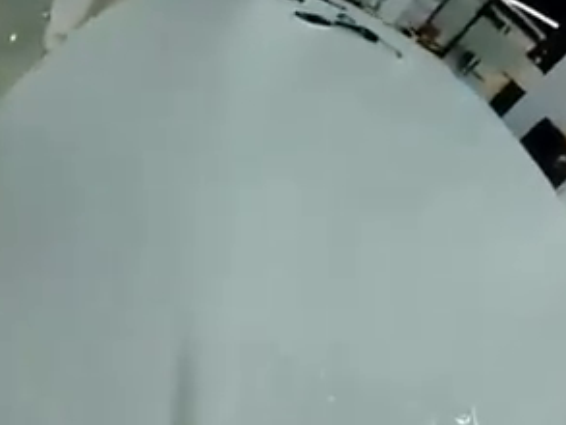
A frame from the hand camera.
Operator: Which is the closer of the two, the surface at column 315, row 346 or the surface at column 225, row 10? Reply in plain English.
Robot: The surface at column 315, row 346 is closest.
Operator: Which is the closer of the two, the surface at column 225, row 420 or the surface at column 451, row 348? Reply in plain English.
Robot: The surface at column 225, row 420 is closest.
Operator: Which is the closer of the two, the surface at column 412, row 12 or the surface at column 366, row 155? Reply in plain English.
Robot: The surface at column 366, row 155 is closest.
Operator: What's the as-the-crow-flies distance from the surface at column 315, row 346 to the surface at column 335, row 114? No need to be exact. Reply in plain English.
Robot: Somewhere around 13 inches.
